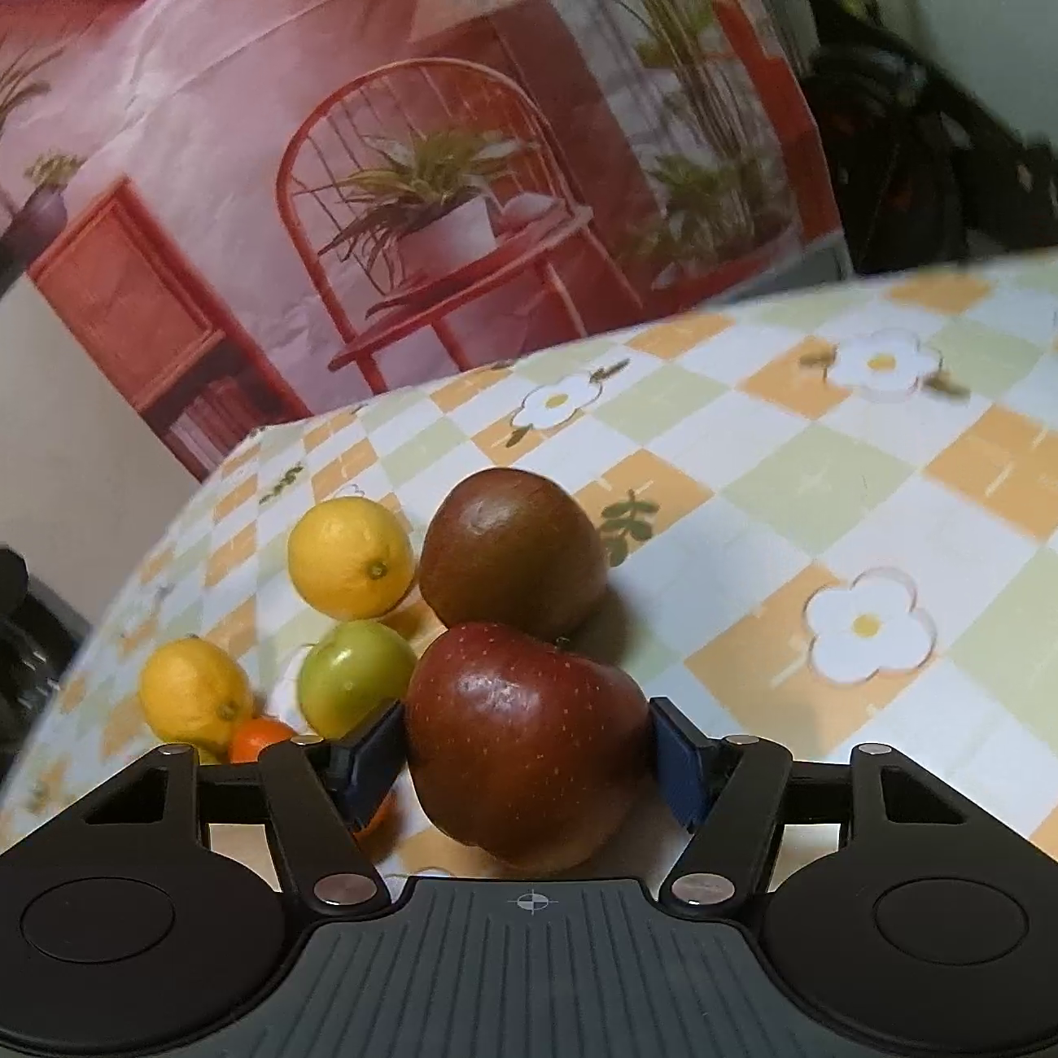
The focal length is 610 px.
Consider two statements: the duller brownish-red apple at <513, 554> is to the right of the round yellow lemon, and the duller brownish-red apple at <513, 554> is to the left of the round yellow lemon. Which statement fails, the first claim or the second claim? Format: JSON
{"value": "the second claim"}
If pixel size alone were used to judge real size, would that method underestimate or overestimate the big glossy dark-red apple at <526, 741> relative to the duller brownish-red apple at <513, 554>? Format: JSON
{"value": "overestimate"}
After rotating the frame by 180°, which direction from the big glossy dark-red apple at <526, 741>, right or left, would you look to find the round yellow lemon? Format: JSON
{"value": "right"}
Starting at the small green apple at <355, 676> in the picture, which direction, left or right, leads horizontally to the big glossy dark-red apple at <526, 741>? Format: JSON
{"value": "right"}
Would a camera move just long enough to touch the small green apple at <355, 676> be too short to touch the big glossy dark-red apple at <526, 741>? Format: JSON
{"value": "no"}
